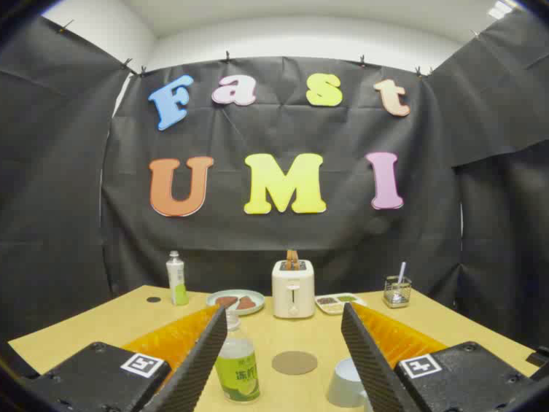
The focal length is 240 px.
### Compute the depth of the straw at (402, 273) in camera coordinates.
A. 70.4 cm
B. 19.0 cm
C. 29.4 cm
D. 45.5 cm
A

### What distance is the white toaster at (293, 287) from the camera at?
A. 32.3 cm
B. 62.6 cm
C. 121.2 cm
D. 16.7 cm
B

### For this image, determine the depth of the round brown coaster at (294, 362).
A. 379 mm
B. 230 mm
A

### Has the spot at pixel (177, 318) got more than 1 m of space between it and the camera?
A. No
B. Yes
A

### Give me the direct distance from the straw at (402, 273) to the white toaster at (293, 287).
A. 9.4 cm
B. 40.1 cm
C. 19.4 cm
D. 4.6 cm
B

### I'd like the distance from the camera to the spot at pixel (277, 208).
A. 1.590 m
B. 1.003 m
B

